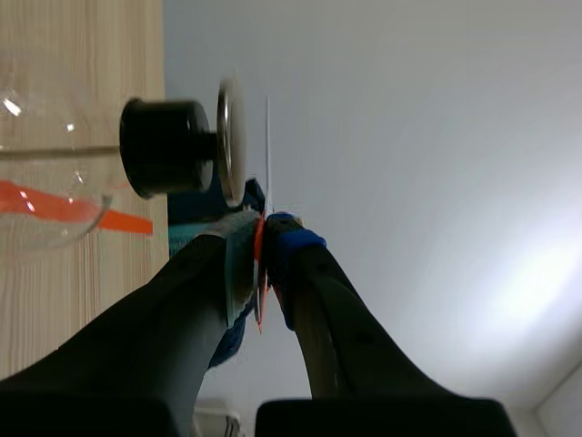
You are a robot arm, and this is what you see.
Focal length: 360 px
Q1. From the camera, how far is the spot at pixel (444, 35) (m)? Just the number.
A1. 0.89

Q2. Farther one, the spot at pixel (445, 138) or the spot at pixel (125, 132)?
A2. spot at pixel (445, 138)

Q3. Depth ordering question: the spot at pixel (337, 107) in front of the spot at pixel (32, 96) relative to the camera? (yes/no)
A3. No

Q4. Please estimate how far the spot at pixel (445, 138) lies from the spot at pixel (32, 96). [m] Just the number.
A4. 1.01

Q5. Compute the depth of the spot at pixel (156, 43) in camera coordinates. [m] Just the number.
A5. 0.52

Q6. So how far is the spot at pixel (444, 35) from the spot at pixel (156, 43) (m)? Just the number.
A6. 0.72

